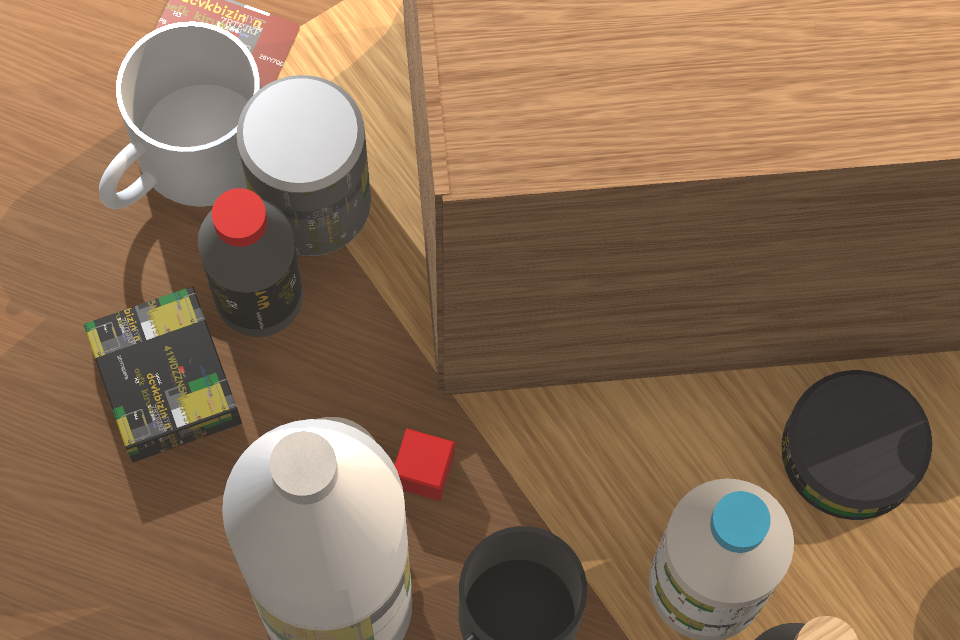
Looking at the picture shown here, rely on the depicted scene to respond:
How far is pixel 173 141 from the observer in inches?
52.58

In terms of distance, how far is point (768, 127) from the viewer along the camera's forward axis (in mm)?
1011

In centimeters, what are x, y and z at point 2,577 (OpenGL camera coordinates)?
(-28.1, -15.1, -124.9)

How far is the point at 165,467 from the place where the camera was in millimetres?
1272

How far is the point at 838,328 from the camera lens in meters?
1.237

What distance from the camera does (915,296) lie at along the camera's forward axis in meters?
1.195

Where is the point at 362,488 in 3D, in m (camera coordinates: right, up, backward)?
(-0.055, -0.079, -0.993)

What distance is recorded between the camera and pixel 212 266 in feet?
3.972

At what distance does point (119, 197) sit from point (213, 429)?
0.500 ft

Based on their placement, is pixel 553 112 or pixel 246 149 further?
pixel 246 149

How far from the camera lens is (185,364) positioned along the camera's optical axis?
1263 millimetres

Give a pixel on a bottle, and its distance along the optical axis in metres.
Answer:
(720, 559), 1.121 metres

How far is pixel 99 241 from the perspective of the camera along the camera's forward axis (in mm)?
1319

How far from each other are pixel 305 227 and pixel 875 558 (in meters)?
0.391

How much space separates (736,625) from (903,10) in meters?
0.371

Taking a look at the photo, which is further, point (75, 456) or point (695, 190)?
point (75, 456)

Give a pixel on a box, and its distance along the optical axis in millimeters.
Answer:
[162,374], 1260 millimeters

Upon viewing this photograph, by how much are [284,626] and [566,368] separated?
253 millimetres

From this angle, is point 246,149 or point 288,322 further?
point 288,322
